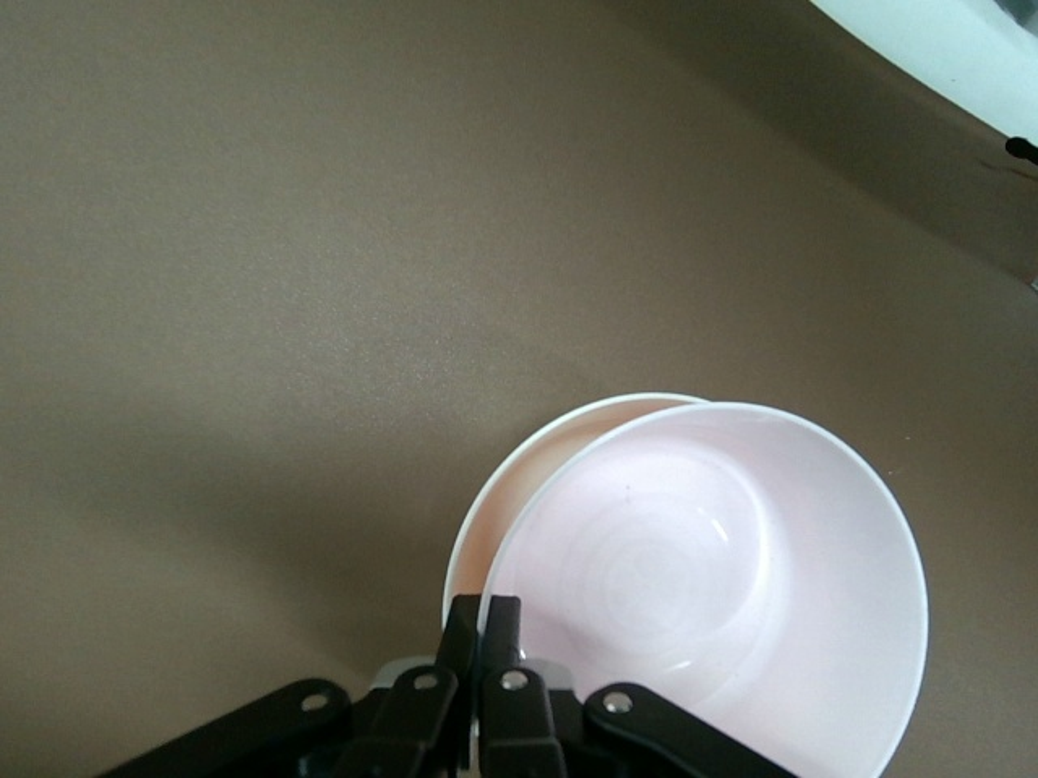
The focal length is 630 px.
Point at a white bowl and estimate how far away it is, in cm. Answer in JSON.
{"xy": [716, 558], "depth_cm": 19.1}
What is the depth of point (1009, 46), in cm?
25.4
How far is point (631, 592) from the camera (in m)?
0.191
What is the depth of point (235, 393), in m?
0.197
